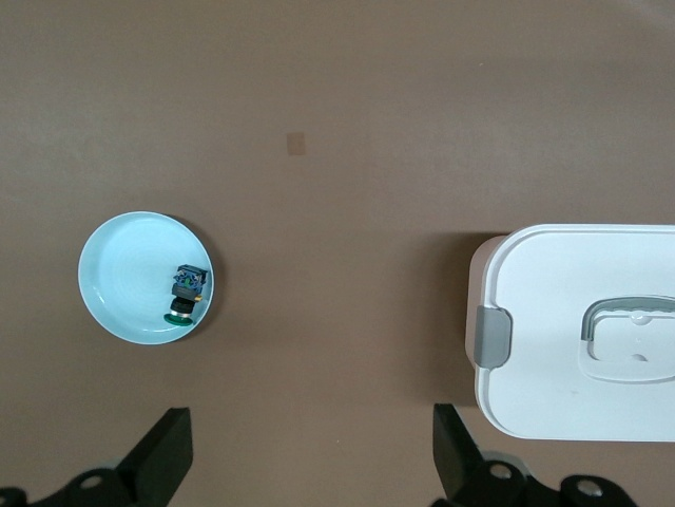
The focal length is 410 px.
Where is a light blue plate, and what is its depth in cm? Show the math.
Pixel: (132, 256)
Edges: (78, 277), (212, 277)
Size in the image = 212 − 78 = 134 px
Real size ≈ 18.3 cm
Distance = focal length × real size / size in the image = 410 × 18.3 / 134 = 56.0 cm
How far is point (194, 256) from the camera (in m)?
0.566
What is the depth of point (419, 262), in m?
0.573
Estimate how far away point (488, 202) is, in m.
0.562
